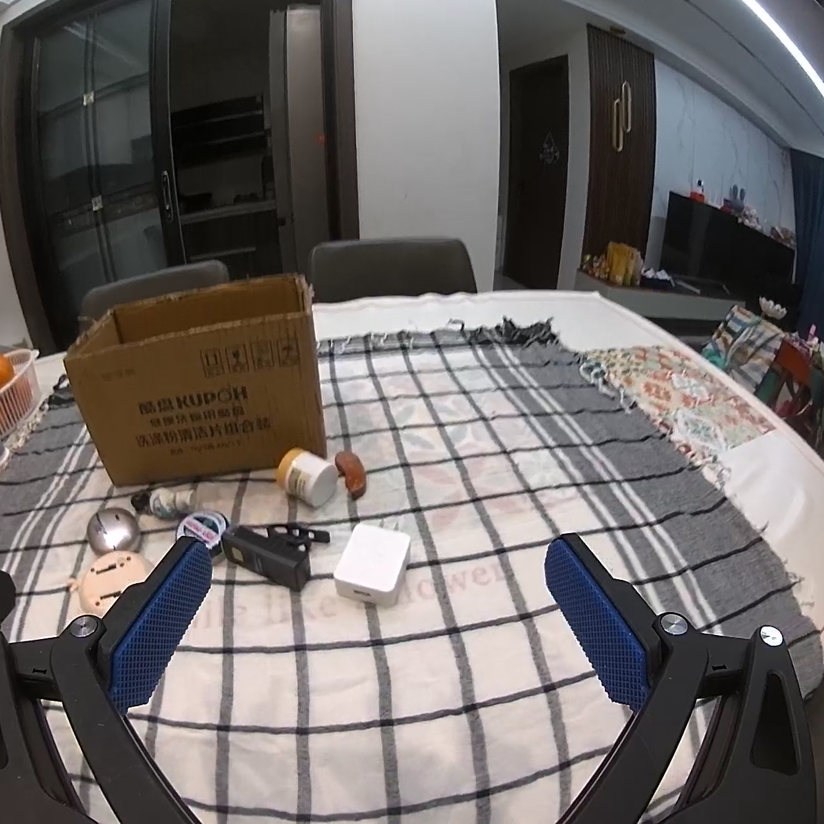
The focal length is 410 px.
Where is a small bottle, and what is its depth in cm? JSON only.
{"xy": [170, 500], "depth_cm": 31.9}
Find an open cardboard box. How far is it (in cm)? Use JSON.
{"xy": [206, 390], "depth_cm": 31.8}
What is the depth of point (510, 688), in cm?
20.7
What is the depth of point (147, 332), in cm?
40.8
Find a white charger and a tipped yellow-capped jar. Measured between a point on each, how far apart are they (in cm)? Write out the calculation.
White charger: at (372, 565), depth ≈ 27.1 cm
Tipped yellow-capped jar: at (309, 476), depth ≈ 32.7 cm
Gap across the image ≈ 7.6 cm
Depth gap = 32.7 - 27.1 = 5.6 cm
Straight-line distance = √(gap across the image² + depth gap²) = √(7.6² + 5.6²) = 9.4 cm
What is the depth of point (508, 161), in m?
3.086
